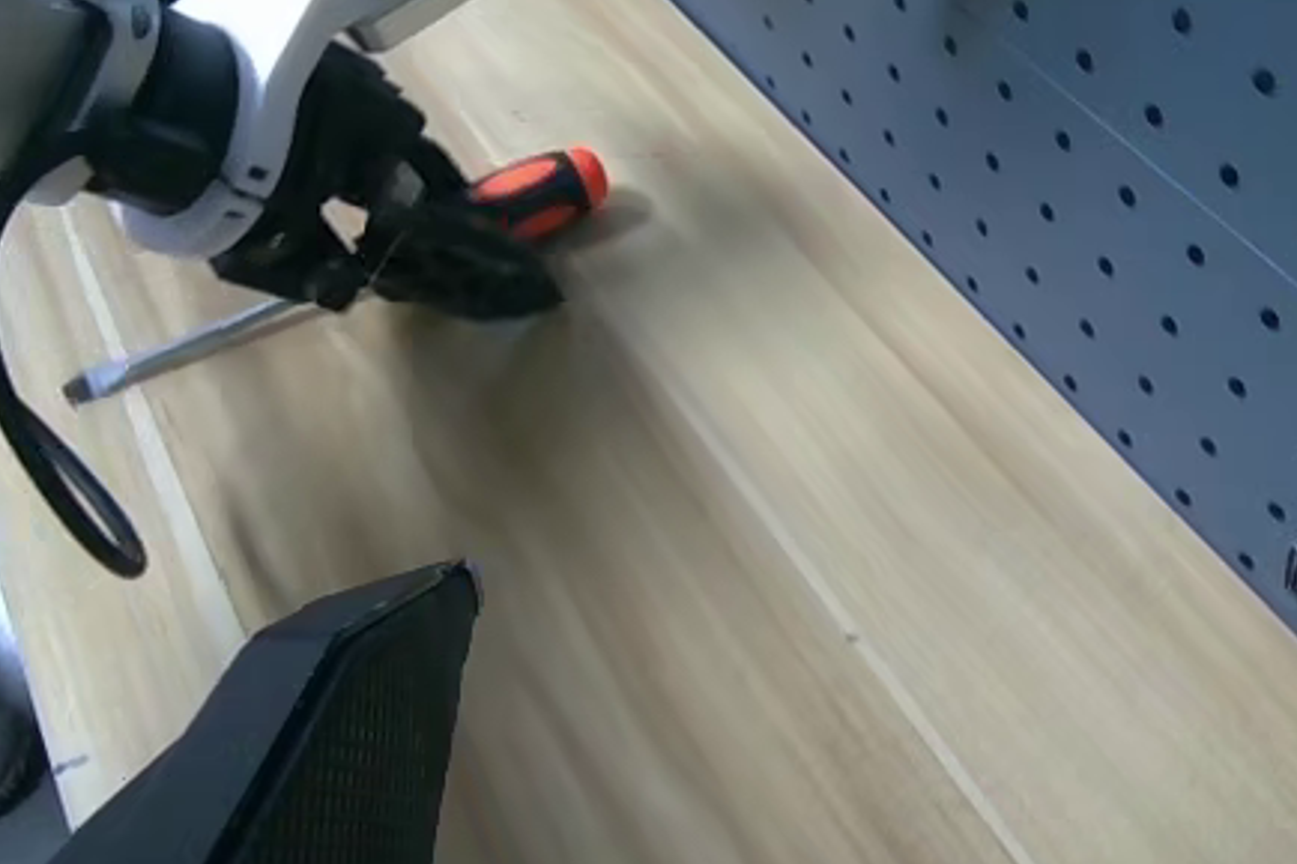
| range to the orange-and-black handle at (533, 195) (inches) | 15.2 |
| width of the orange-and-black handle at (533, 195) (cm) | 2.5 |
